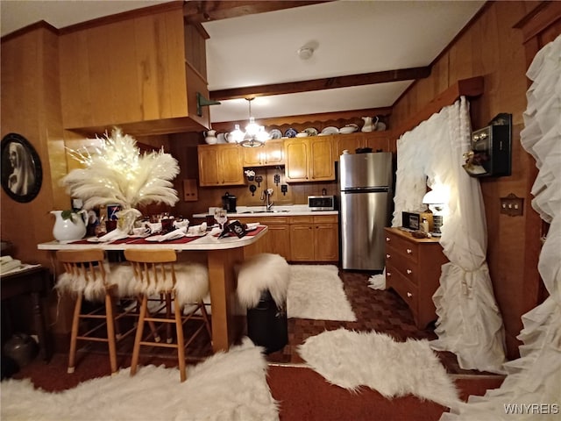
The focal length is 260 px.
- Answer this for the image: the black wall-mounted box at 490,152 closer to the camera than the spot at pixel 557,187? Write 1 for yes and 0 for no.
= 0
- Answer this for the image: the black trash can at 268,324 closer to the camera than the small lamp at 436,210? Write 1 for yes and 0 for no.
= 1
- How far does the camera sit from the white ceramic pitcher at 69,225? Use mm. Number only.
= 1885
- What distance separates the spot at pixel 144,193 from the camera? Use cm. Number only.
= 200.2
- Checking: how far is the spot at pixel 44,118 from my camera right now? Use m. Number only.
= 1.929
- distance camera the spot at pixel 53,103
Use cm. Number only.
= 198.4
